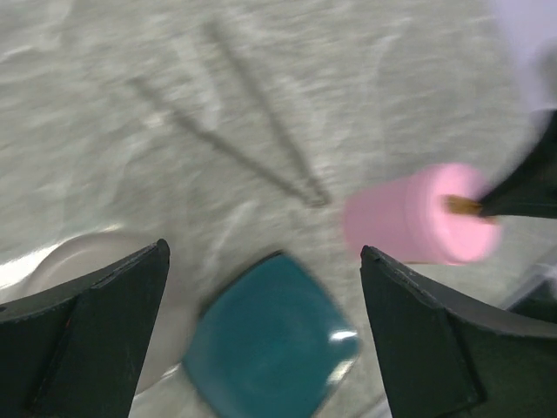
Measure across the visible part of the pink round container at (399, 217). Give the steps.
Physical size ≈ 9.8 cm
Opposite edges: (404, 178), (433, 263)
Size in the image = √((433 - 404)² + (263 - 178)²) = 90 px
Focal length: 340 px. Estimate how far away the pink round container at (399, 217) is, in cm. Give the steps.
Distance from the camera = focal length · physical size / size in the image = 340 · 9.8 / 90 = 37.0 cm
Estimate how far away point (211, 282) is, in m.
0.395
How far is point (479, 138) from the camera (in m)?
0.625
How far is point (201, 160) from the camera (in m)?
0.411
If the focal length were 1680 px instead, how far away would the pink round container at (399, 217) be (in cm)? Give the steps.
Distance from the camera = focal length · physical size / size in the image = 1680 · 9.8 / 90 = 182.9 cm
